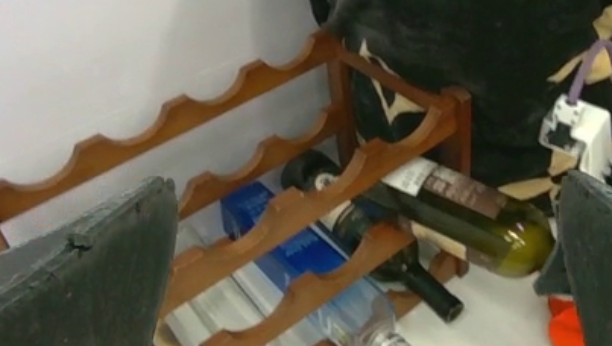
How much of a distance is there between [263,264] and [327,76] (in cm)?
26.0

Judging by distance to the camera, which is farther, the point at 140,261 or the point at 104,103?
the point at 104,103

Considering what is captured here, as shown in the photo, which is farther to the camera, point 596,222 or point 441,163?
point 441,163

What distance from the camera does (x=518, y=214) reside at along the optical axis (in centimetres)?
59.9

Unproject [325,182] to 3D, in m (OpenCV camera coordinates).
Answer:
(0.027, 0.011, 0.832)

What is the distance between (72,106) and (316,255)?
0.30 m

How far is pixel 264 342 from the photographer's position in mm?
632

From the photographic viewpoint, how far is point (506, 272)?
1.994 ft

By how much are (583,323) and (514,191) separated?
0.67 meters

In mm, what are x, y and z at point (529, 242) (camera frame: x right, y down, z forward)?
(204, 63, 589)

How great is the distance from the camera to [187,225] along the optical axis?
82.8cm

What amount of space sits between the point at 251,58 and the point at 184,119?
14.5 centimetres

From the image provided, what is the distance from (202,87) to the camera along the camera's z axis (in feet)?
2.60

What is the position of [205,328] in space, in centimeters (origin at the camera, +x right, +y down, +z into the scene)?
(-10.7, 16.9, 75.7)

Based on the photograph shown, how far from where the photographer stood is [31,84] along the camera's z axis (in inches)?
26.68

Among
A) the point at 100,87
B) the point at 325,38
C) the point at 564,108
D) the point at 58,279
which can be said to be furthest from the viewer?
the point at 325,38

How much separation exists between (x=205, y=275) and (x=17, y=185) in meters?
0.23

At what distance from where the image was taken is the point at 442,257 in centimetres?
78.4

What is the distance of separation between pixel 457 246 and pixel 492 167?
15.3 centimetres

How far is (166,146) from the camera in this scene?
788 mm

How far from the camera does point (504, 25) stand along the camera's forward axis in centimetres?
55.3

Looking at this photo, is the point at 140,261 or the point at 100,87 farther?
the point at 100,87

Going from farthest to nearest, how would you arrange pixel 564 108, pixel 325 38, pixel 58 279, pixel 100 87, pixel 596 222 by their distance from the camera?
1. pixel 325 38
2. pixel 100 87
3. pixel 564 108
4. pixel 596 222
5. pixel 58 279
